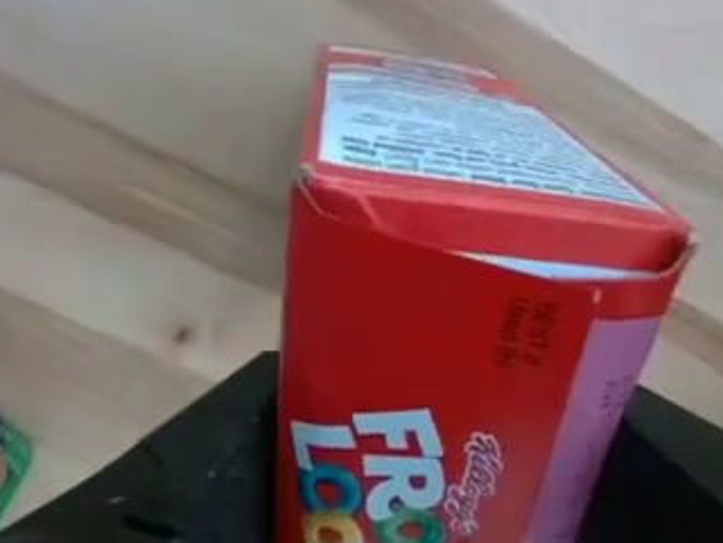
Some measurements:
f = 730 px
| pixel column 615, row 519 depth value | 8 cm |
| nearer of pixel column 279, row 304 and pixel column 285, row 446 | pixel column 285, row 446 |
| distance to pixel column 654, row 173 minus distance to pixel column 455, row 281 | 14 cm |
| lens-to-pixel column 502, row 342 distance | 7 cm |
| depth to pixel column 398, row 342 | 8 cm |
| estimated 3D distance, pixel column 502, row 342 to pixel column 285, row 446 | 3 cm |
